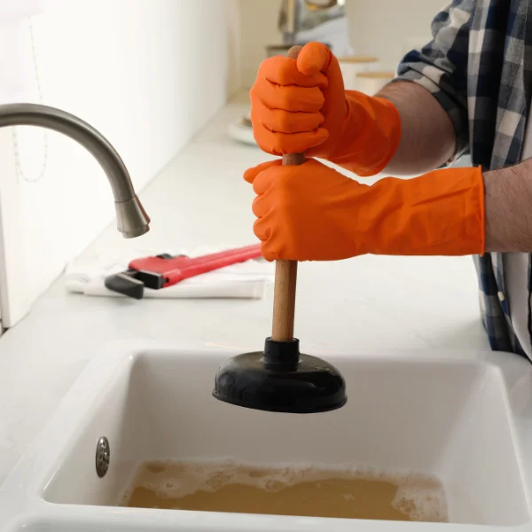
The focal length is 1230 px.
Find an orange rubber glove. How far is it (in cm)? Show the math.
Location: (366, 213)
Opposite edges: (253, 209), (483, 216)
Size in the image = √((483 - 253)² + (216 - 209)²) = 230 px
Physical size ≈ 24.4 cm
Distance from the camera = focal length · physical size / size in the image = 1230 · 24.4 / 230 = 130.5 cm
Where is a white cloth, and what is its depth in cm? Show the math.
Location: (187, 288)
Opposite edges: (65, 272), (272, 281)
Size in the image = √((272 - 65)² + (281 - 272)²) = 207 px
Physical size ≈ 28.6 cm
Distance from the camera = focal length · physical size / size in the image = 1230 · 28.6 / 207 = 169.9 cm
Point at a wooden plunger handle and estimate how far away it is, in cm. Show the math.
Location: (285, 272)
Opposite edges: (282, 339), (298, 46)
Size in the image = √((298 - 282)² + (339 - 46)²) = 293 px
Physical size ≈ 30.7 cm
Distance from the camera = focal length · physical size / size in the image = 1230 · 30.7 / 293 = 128.9 cm
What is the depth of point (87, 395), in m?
1.368
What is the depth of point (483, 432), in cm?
141.9
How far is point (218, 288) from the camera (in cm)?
167.9
